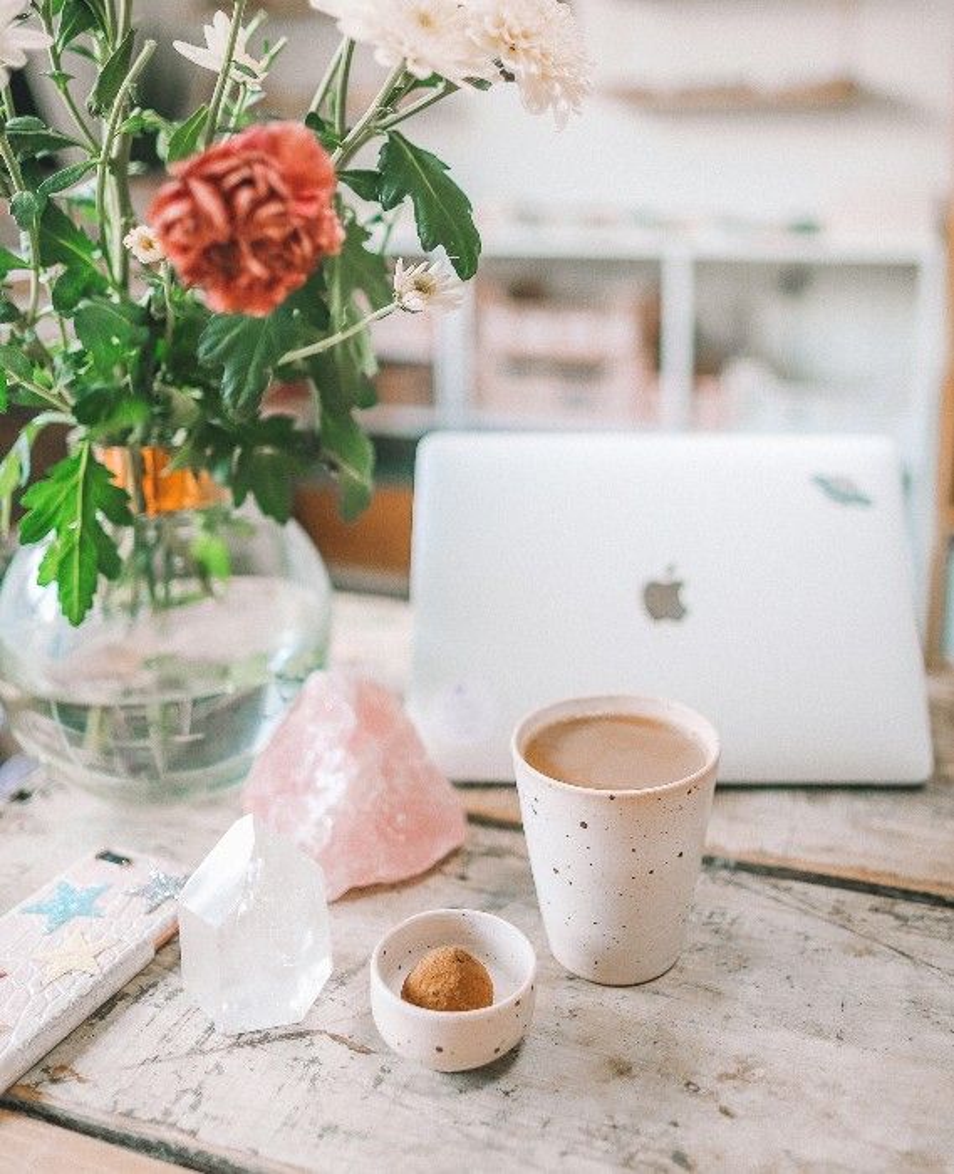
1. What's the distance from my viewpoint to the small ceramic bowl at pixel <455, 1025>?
73.8 cm
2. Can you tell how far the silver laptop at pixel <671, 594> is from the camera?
98.3 cm
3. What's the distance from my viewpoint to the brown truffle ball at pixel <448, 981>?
75.4 cm
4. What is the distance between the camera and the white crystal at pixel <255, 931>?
78.5 cm
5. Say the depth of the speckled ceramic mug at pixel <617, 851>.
77.6 cm
